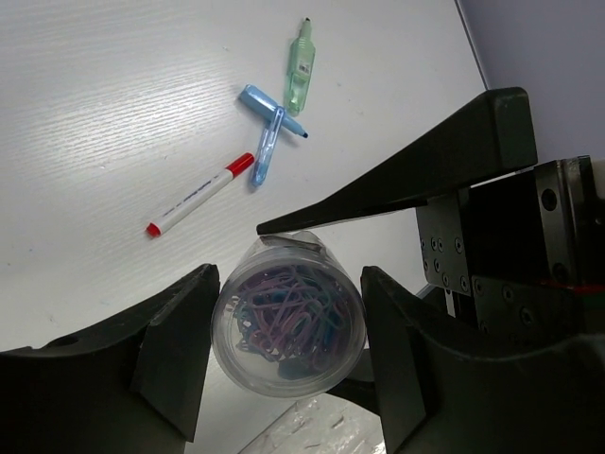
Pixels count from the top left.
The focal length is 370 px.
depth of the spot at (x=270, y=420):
35.8 centimeters
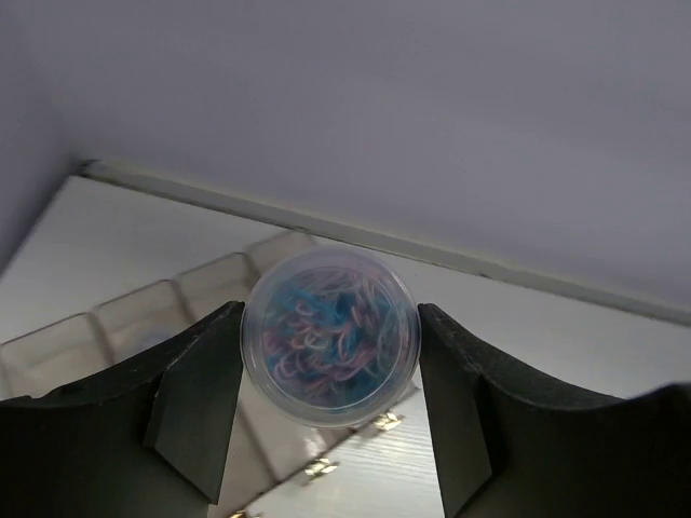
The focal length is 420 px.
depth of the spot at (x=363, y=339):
13.2 centimeters
